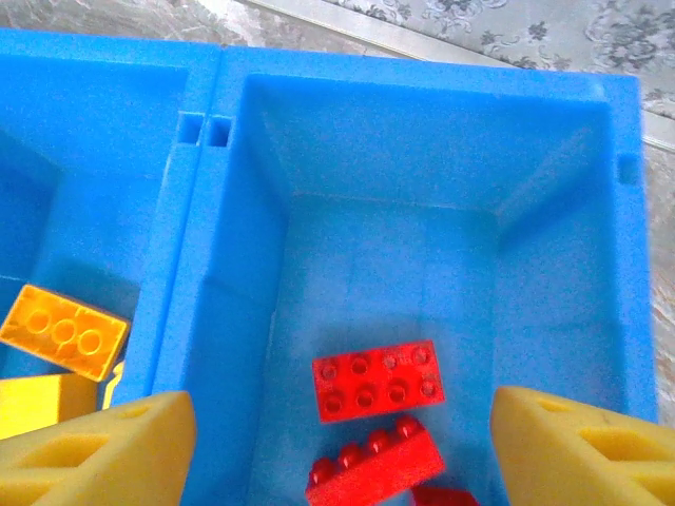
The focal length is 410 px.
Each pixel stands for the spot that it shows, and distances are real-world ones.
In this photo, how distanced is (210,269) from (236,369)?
0.202ft

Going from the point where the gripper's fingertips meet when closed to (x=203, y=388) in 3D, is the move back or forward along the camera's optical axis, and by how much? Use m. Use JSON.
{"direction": "forward", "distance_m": 0.049}

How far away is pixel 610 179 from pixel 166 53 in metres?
0.167

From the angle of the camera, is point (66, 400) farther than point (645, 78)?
No

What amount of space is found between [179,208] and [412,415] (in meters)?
0.162

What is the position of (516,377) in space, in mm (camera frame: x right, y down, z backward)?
(85, 60, -197)

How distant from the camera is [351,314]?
0.237 metres

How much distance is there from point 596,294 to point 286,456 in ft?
0.562

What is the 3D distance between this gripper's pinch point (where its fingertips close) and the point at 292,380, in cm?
14.4

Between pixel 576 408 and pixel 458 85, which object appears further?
pixel 458 85

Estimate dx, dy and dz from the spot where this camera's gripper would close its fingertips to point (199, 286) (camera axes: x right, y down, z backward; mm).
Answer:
(-46, -25, -40)

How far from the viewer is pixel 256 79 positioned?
0.154 metres

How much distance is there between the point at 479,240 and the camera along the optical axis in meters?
0.243

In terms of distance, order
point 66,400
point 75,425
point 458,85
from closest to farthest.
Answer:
1. point 75,425
2. point 458,85
3. point 66,400

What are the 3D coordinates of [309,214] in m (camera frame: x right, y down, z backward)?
(-0.018, -0.024, -0.252)

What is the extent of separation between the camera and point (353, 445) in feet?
0.666

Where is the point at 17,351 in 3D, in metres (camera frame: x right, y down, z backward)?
(-0.187, 0.057, -0.237)

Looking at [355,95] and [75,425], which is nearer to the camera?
[75,425]

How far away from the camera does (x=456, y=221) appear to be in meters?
0.247

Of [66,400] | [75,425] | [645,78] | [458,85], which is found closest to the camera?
[75,425]

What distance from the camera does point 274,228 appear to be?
0.717 ft

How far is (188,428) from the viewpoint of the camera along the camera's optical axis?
9.2 cm

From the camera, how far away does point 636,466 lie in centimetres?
5.9

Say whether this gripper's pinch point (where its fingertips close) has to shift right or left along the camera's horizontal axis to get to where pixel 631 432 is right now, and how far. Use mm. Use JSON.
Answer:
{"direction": "right", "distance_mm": 49}

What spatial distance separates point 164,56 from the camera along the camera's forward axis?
0.509ft

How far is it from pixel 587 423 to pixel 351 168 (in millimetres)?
166

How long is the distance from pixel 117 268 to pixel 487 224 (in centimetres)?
22.4
